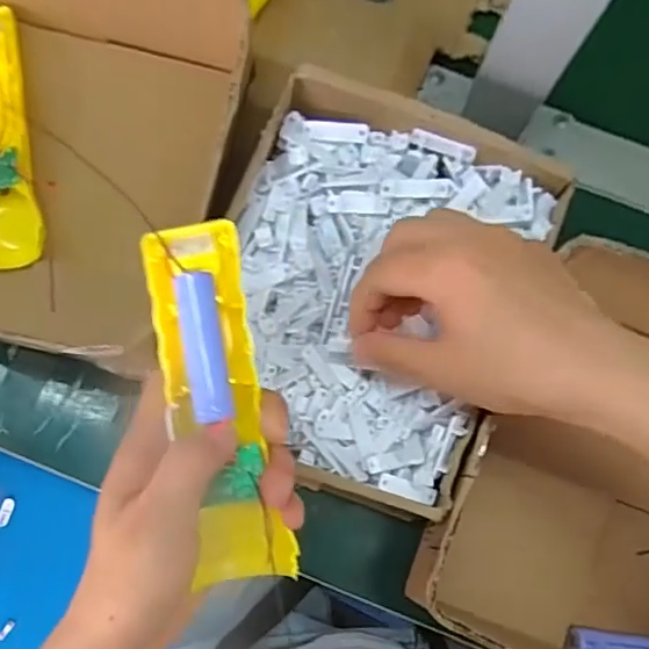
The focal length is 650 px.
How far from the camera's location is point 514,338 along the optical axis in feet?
1.006

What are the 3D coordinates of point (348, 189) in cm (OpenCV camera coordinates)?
(1.1, -7.2, 40.7)

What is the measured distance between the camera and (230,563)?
0.282 metres

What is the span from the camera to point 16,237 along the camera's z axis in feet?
1.332

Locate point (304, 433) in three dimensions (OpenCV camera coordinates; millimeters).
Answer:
(-12, 62, 349)

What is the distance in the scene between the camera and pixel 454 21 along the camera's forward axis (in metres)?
0.500

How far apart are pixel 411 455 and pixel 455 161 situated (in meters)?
0.168

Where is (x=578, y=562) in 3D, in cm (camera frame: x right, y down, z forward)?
(15.6, 15.0, 39.9)

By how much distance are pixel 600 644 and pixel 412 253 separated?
0.253 metres

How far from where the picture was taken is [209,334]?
28.7cm

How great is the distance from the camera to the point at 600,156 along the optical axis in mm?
470

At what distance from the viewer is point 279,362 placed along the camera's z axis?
1.236ft

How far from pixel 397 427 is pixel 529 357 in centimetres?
8.7

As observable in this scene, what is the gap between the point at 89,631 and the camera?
0.243 metres

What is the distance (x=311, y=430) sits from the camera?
0.351m

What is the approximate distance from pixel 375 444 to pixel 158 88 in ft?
0.920

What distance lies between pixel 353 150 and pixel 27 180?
199 mm

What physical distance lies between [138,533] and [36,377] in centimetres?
20.4
